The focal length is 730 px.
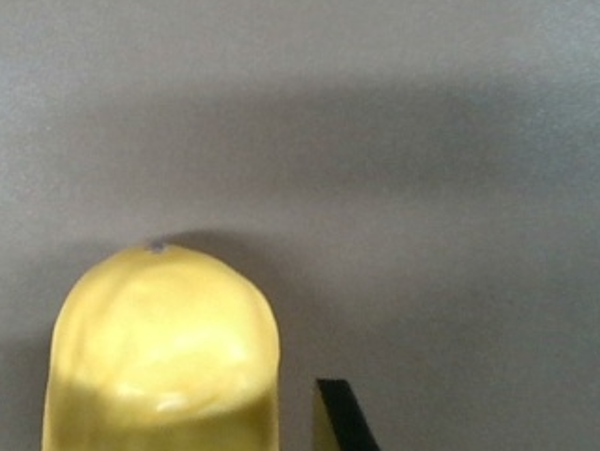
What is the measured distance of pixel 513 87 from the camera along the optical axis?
0.666 ft

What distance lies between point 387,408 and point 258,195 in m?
0.07

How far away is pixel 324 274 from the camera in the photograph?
20.3 centimetres

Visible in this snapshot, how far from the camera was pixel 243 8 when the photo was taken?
0.19m

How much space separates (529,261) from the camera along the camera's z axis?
0.21 meters

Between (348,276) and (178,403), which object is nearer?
(178,403)

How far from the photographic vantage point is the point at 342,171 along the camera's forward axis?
0.20 metres

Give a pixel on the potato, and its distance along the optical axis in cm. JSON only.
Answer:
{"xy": [163, 429], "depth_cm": 14.1}

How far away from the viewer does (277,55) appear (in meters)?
0.20

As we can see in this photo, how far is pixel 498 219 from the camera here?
0.679 ft

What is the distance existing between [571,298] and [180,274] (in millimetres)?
116

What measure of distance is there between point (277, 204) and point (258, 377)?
0.197 feet

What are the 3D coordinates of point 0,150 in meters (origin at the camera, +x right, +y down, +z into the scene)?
(-0.082, -0.020, 0.189)

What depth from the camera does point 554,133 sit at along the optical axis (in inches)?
8.10

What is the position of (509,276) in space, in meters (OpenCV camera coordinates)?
(0.056, 0.013, 0.209)

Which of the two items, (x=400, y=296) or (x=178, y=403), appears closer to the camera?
(x=178, y=403)
